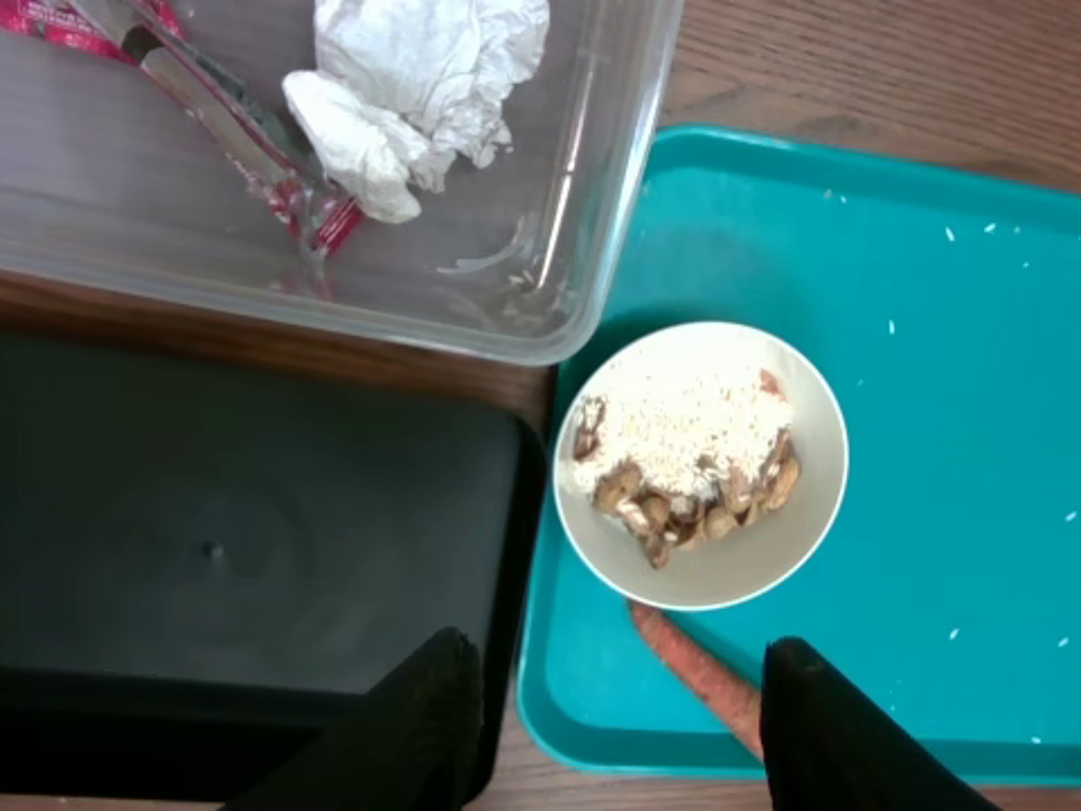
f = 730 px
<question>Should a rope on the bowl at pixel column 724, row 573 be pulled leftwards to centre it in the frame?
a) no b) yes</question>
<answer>b</answer>
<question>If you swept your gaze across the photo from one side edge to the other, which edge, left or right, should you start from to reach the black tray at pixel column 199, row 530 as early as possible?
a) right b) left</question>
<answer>b</answer>
